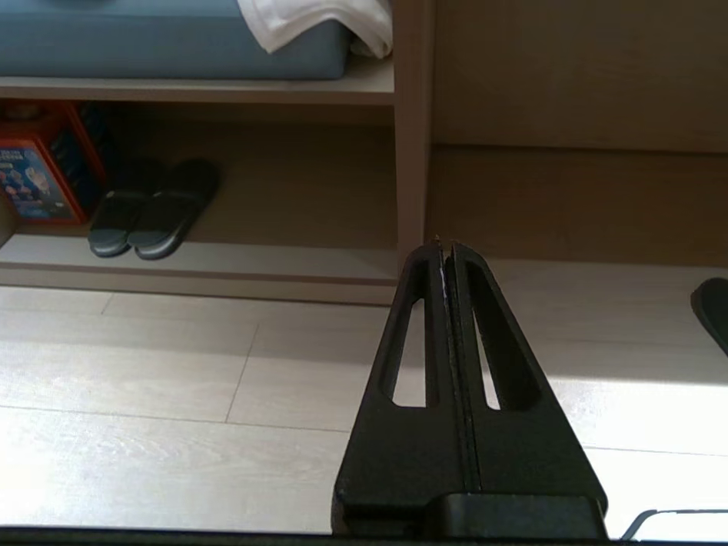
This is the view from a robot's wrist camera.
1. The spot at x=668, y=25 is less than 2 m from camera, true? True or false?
true
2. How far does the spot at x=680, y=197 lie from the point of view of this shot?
107.6 cm
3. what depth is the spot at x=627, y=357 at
82.4 cm
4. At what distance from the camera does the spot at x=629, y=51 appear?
103.0 cm
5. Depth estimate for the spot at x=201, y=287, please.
97.0 cm
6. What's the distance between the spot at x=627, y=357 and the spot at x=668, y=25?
69.5 cm
